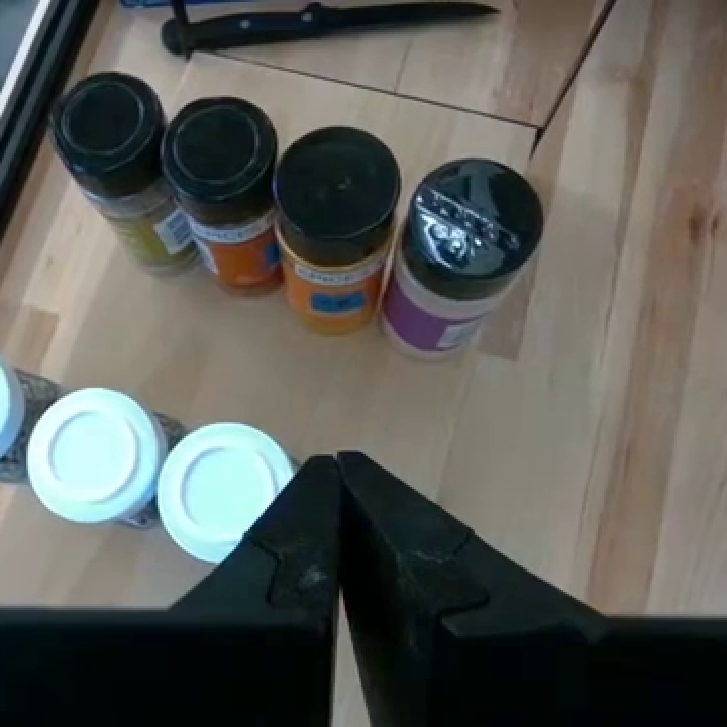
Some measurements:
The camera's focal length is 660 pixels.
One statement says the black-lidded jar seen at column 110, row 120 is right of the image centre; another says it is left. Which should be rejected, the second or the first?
the first
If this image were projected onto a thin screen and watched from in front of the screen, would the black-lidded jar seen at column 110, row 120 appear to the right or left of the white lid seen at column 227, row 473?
left
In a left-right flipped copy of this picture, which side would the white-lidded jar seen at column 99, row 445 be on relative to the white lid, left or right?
right
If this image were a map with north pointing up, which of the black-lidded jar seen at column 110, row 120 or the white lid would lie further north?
the black-lidded jar
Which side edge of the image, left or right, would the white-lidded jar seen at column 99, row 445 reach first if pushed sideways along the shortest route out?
left
